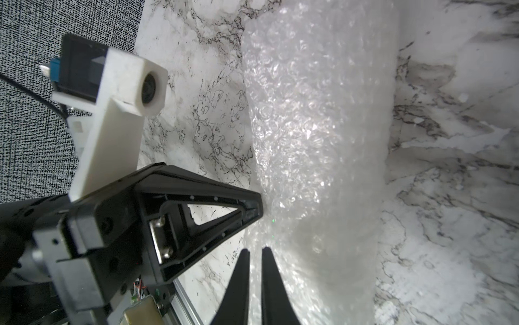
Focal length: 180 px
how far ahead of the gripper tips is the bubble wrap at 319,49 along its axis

Approx. 0.039 metres.

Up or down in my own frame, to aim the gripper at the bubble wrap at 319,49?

Up.

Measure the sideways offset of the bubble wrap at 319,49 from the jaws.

Right: 0.032 metres.

